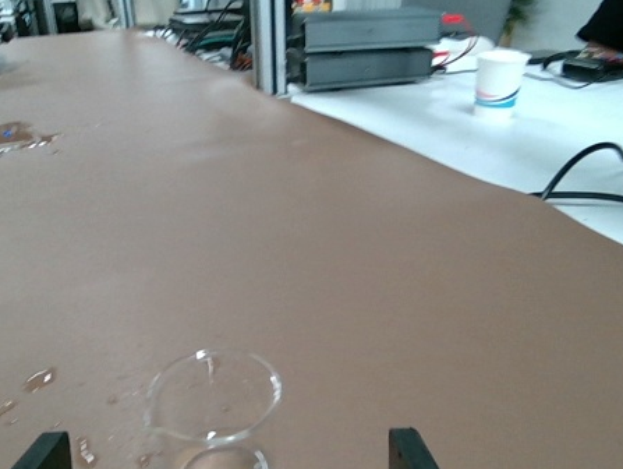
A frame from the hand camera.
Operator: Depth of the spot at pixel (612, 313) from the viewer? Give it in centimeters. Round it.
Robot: 35 centimeters.
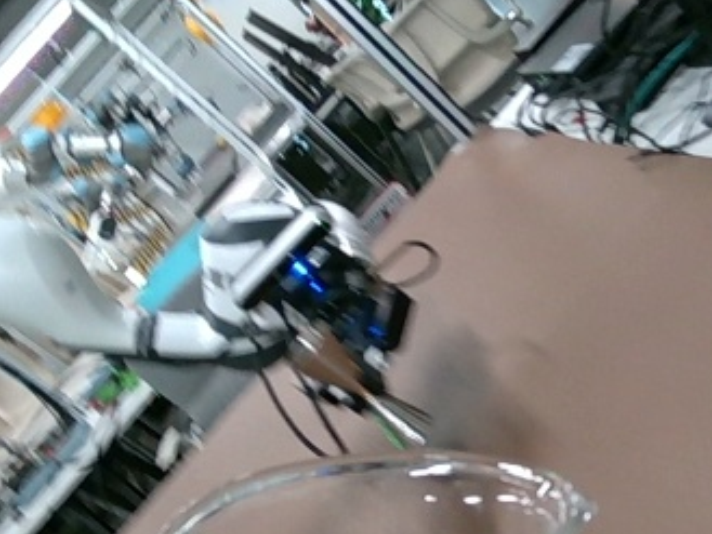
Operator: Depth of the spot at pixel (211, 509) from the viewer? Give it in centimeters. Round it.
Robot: 14 centimeters.
